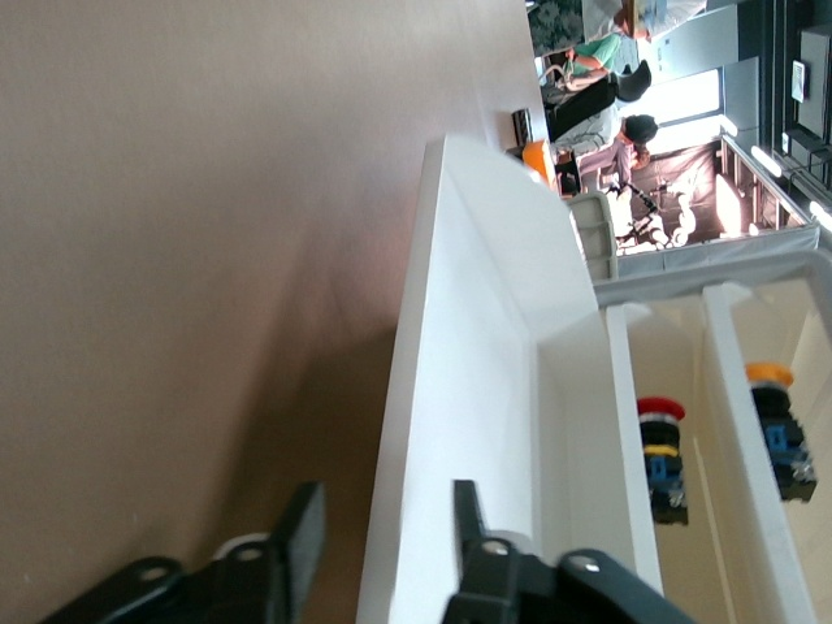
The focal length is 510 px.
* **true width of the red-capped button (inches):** 0.9
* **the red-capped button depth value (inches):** 12.9
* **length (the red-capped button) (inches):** 3.2
